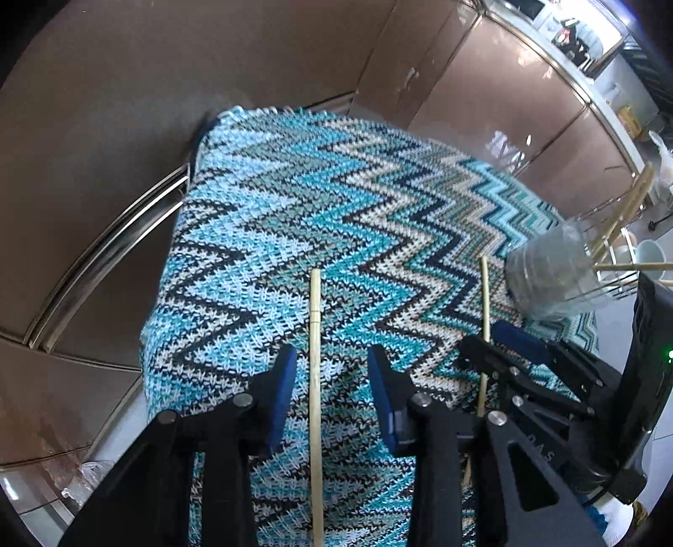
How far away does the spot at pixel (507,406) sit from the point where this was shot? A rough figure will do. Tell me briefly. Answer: 4 inches from the camera.
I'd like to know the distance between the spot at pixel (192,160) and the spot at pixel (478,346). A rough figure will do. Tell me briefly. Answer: That's roughly 11 inches.
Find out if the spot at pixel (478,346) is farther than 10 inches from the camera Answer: Nope.
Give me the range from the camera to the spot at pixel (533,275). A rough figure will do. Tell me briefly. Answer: It's 7 inches away.
